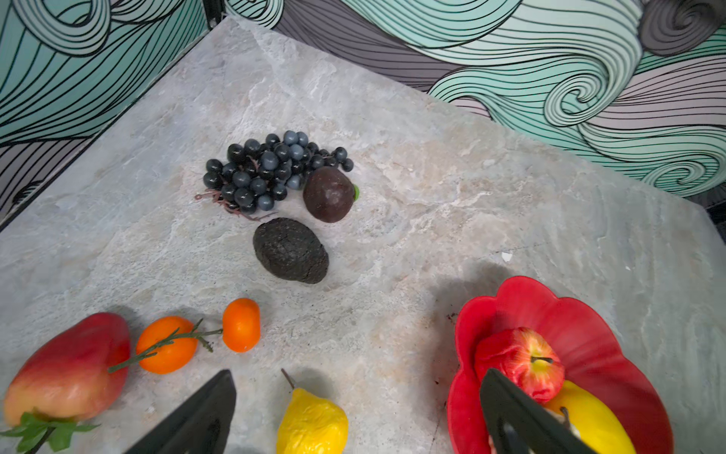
Which vertical edge of the picture, left or right, is furthest from the red apple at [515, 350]?
=> left
If a line-scan sensor read this frame column by column starting from the left edge, which would it capture first, the dark round fruit at [213, 180] or the red apple?
=> the dark round fruit
Scanning upward from the bottom edge of the image, which of the rough avocado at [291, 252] or the dark round fruit at [213, 180] do you hit first?
=> the rough avocado
Is the gripper's horizontal pixel coordinate larger or smaller than the dark round fruit at [213, 180]'s, when x is measured from the right edge of the camera image?
=> smaller
With y measured upward from the image's bottom edge, which of the dark round fruit at [213, 180] or the rough avocado comes first when sorting by y descending?
=> the dark round fruit
From the wrist camera's view, if the gripper slides left, is it moving away from or toward the rough avocado?
=> toward
